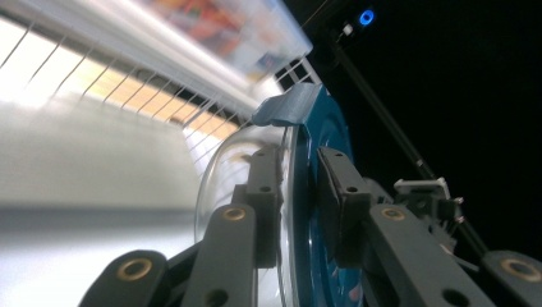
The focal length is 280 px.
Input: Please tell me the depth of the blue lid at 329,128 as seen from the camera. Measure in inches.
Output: roughly 6.5 in
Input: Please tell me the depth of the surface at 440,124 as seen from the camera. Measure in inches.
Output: roughly 45.9 in
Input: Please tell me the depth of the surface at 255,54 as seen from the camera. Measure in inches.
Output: roughly 8.9 in
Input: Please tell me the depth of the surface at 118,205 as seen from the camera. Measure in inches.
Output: roughly 11.9 in
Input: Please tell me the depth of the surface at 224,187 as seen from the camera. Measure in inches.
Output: roughly 6.5 in
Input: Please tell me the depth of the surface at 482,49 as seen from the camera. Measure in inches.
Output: roughly 43.2 in
